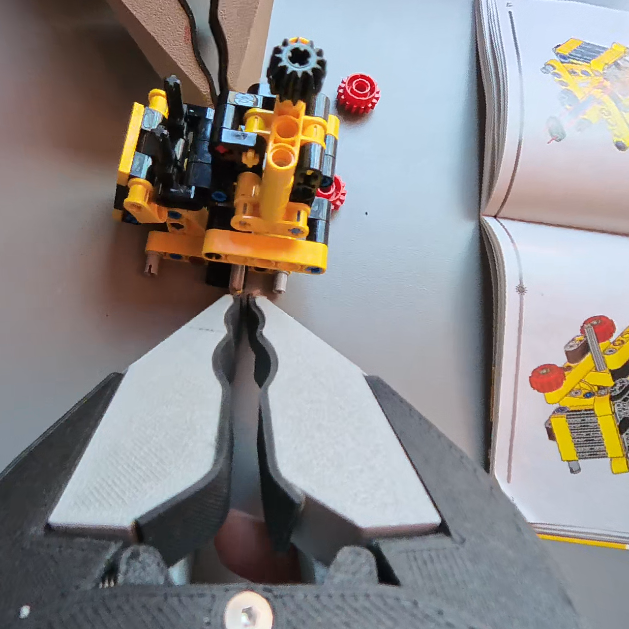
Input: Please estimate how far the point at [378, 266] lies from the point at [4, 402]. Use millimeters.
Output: About 146 millimeters.
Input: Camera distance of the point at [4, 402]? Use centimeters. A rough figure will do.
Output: About 12 centimeters.
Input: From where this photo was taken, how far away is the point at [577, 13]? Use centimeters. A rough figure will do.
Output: About 22 centimeters.
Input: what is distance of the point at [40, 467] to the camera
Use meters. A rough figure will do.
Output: About 0.06 meters.
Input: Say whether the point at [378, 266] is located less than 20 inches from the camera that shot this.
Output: Yes.
